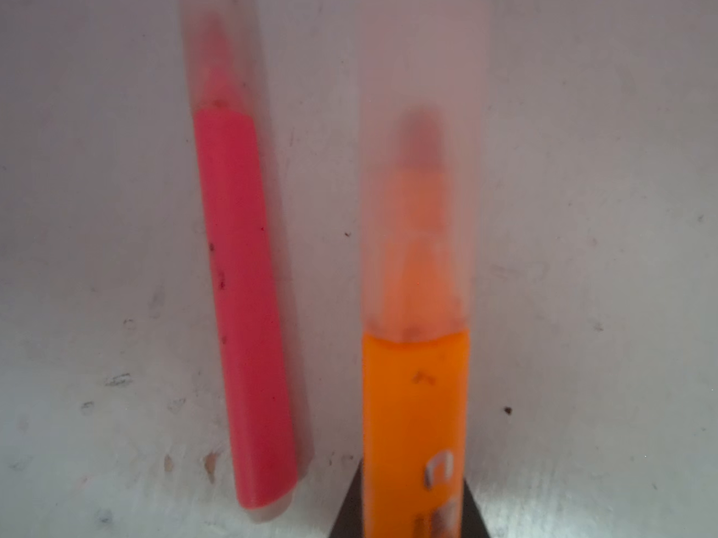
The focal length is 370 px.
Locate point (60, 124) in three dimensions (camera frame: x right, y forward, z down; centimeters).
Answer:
(-8.2, 11.5, -3.8)

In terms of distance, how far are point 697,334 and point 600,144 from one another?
0.182ft

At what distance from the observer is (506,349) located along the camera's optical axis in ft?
0.322

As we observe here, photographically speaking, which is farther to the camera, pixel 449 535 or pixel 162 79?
pixel 162 79

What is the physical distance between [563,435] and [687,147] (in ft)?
0.267

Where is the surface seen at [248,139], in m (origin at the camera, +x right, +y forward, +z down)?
(-0.028, 0.101, -0.032)

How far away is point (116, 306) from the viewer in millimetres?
114

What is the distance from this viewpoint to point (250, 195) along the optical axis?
0.101 m

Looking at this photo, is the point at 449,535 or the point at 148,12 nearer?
the point at 449,535

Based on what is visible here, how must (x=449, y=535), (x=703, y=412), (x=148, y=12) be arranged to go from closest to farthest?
(x=449, y=535), (x=703, y=412), (x=148, y=12)

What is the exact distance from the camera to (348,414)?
0.106m

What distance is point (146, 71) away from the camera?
0.365 ft

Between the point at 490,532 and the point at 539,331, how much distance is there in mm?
55

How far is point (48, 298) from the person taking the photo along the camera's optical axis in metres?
0.117

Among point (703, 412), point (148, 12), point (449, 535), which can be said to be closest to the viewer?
point (449, 535)

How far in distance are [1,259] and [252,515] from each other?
9.9cm

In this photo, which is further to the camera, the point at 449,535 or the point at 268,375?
the point at 268,375

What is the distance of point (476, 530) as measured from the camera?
2.74 inches

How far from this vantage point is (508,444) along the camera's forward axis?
0.326 feet

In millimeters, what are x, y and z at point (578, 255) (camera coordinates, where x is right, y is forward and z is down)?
(60, 94, -4)

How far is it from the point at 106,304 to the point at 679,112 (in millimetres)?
167

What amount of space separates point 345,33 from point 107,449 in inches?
5.07

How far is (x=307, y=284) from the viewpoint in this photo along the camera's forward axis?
0.106 m
